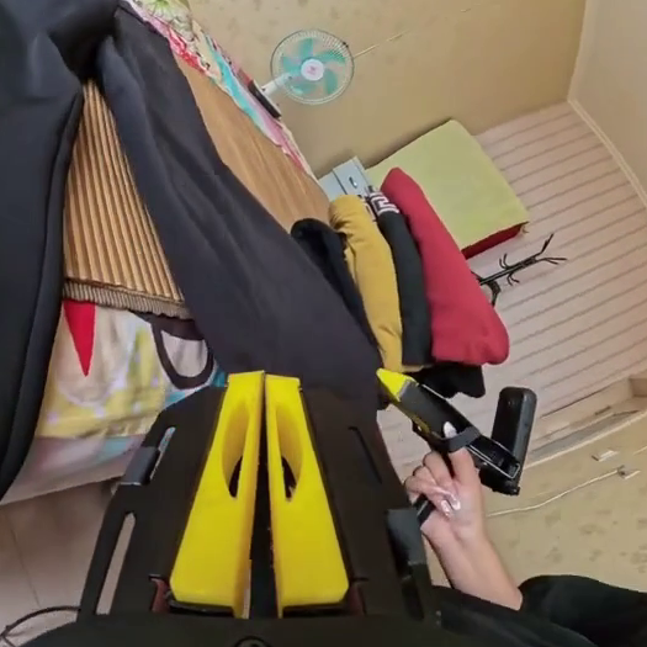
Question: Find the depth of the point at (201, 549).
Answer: about 5.8 centimeters

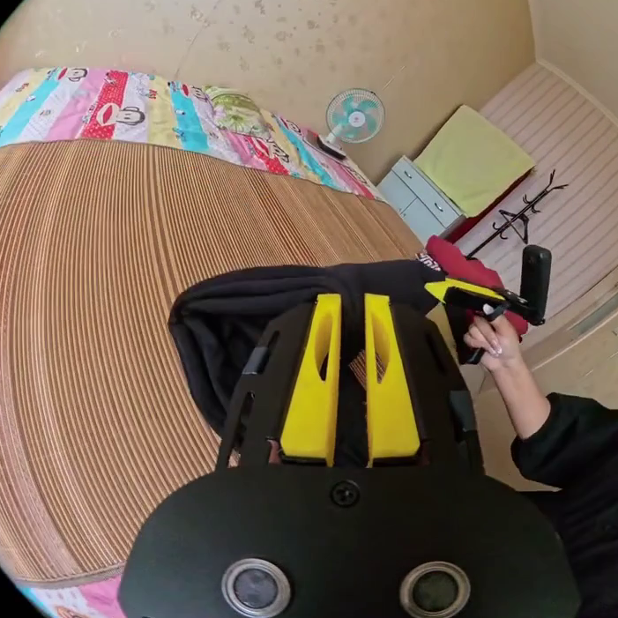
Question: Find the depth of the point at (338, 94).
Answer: about 123.7 centimeters

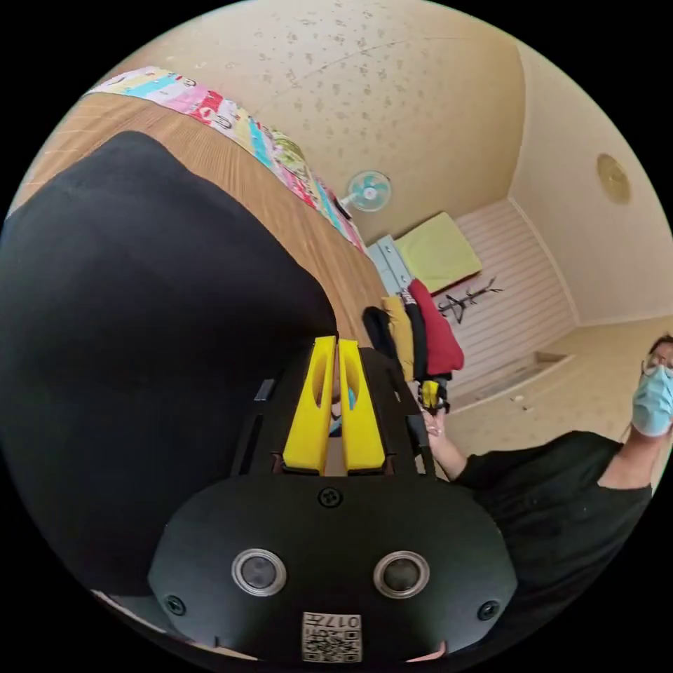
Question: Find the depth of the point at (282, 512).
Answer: about 4.1 centimeters

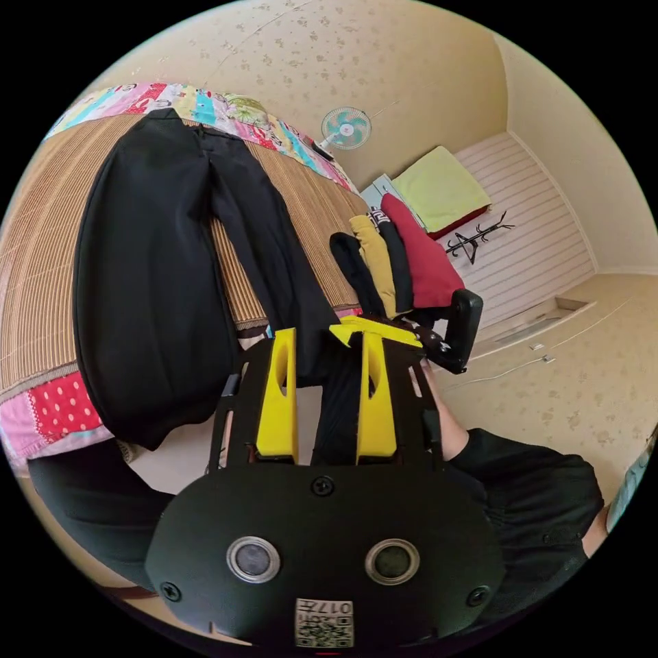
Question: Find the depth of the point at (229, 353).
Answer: about 26.4 centimeters

